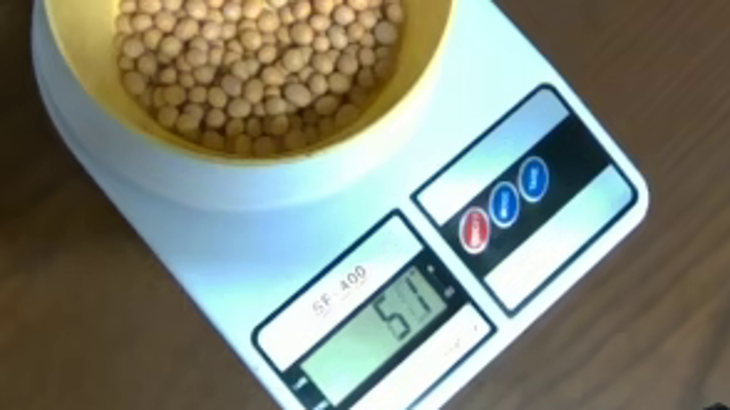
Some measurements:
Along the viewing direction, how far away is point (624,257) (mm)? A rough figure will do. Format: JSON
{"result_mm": 312}
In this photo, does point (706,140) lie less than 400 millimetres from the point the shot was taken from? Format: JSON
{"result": true}
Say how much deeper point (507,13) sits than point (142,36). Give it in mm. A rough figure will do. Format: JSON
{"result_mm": 70}
